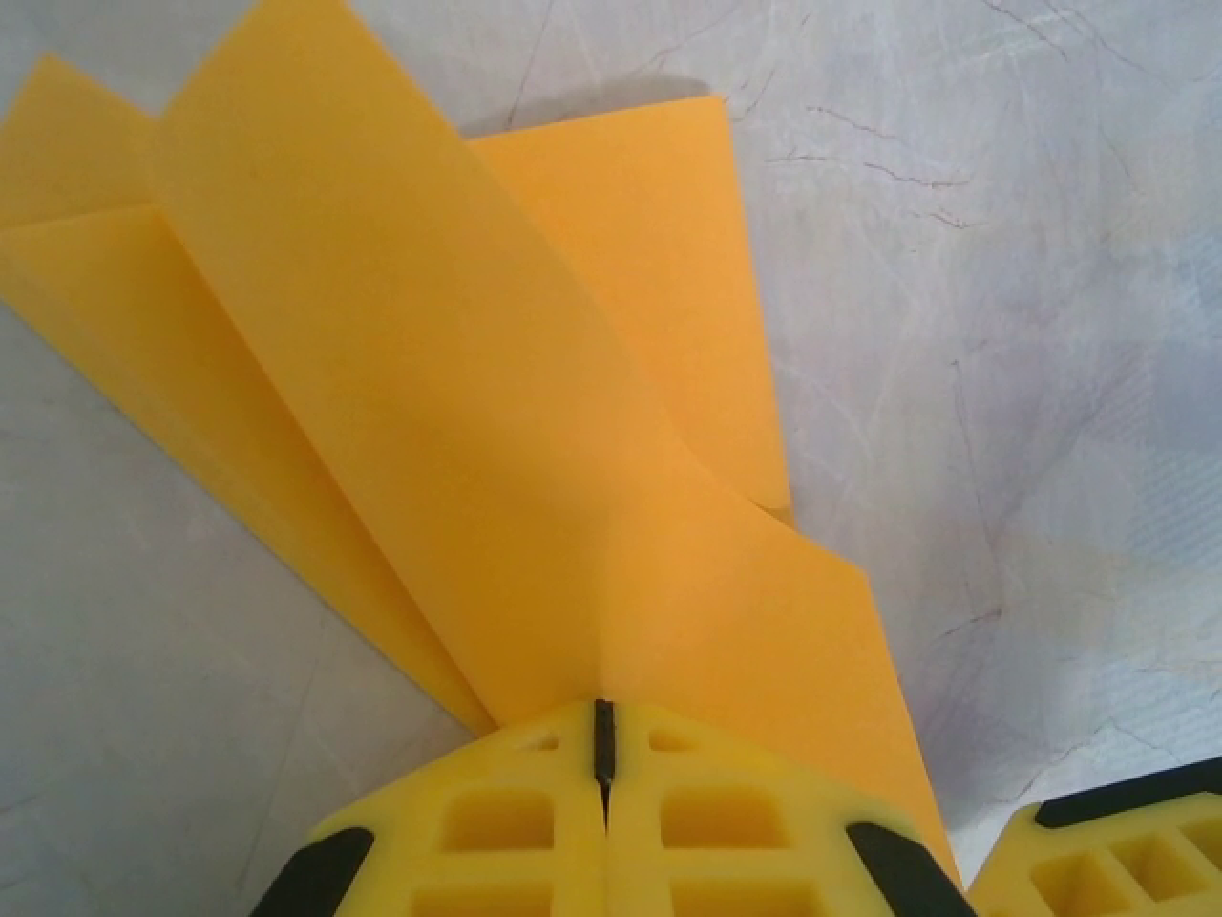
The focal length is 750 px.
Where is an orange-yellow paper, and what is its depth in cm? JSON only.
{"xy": [579, 562], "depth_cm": 8.4}
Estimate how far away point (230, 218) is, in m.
0.061
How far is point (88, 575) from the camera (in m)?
0.062
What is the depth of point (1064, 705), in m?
0.184
